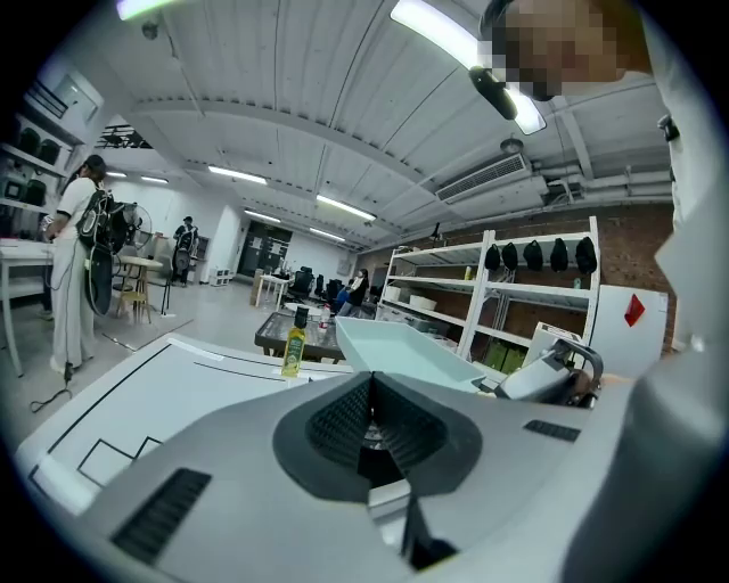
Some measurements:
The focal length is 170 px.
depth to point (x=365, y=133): 1.70 m
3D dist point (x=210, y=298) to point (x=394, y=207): 4.49 m
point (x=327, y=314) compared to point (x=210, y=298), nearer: Point (x=327, y=314)
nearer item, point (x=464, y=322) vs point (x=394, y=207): Point (x=464, y=322)
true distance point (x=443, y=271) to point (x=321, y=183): 2.94 m
